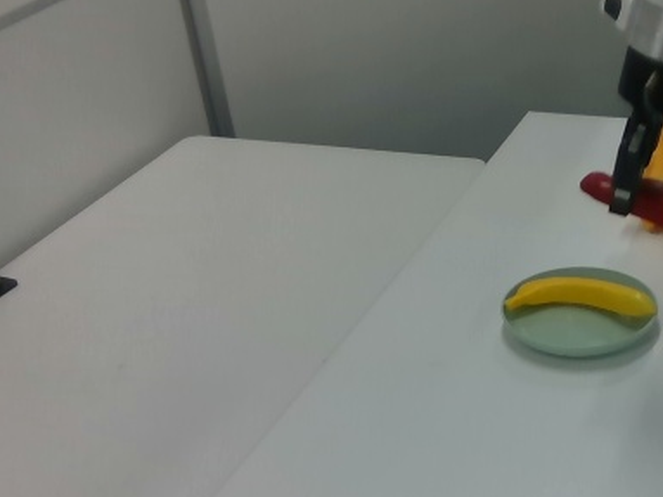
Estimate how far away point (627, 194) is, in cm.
112.2
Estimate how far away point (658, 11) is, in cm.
98.5
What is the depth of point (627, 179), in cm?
109.5
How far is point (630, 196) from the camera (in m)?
1.130
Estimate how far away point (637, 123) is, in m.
1.066
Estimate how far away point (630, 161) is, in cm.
106.4
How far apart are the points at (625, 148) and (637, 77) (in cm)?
6.9
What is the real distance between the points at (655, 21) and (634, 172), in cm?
14.9
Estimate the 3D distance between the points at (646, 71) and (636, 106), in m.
0.037
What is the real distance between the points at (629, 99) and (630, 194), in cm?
10.9
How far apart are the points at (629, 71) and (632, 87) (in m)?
0.016
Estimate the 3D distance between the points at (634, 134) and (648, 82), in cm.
5.2
